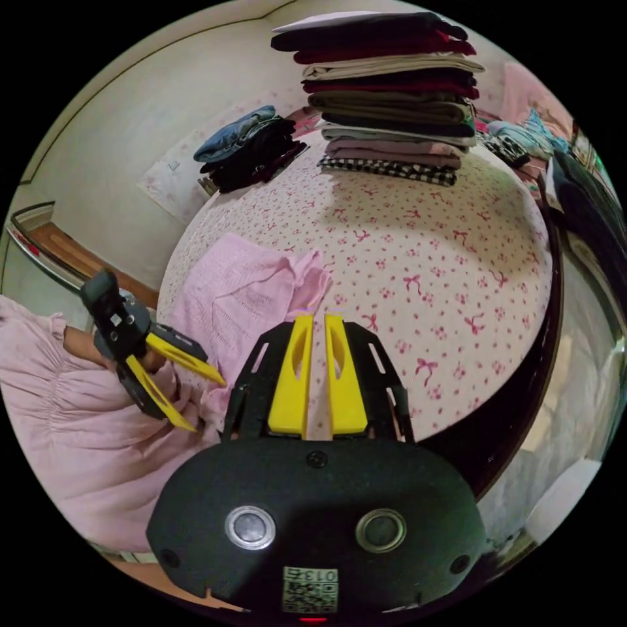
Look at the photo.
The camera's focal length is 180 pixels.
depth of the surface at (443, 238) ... 9.9 inches
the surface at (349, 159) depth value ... 15.1 inches
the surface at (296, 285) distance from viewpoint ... 12.4 inches
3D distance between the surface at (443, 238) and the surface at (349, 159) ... 13.6 inches
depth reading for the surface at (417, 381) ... 7.9 inches
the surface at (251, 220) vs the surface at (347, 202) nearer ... The surface at (347, 202)
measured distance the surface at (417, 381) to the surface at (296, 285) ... 9.5 inches
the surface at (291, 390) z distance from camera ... 2.8 inches
